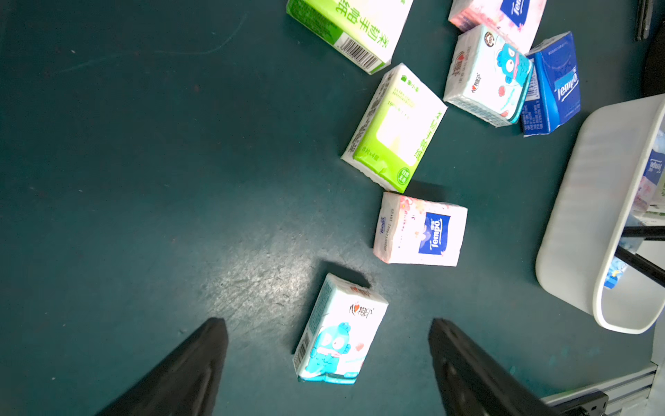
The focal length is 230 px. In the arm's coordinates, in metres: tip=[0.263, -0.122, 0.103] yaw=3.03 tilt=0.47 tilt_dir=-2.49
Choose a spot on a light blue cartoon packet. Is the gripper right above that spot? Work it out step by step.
Light blue cartoon packet: at (338, 331)
Where the gripper would land: (288, 254)
Offset right in the picture ≈ 0.032 m
Offset up in the picture ≈ -0.052 m
Picture right, in the arm's axes = (cos(yaw), sin(yaw)) = (cos(3.03), sin(3.03)) = (-0.994, 0.111)
Picture up, in the arm's axes = (-sin(yaw), cos(yaw)) = (-0.111, -0.994)
Move = offset right · picture right + offset up · picture up = 0.032 · (-0.994, 0.111) + (-0.052) · (-0.111, -0.994) = (-0.026, 0.055) m
Target = tip + move = (0.263, -0.122) + (-0.026, 0.055) = (0.237, -0.067) m
Length of the move = √((-0.026)² + 0.055²) = 0.061 m
Lined up (within 0.02 m)? 0.061 ≥ 0.02, so no
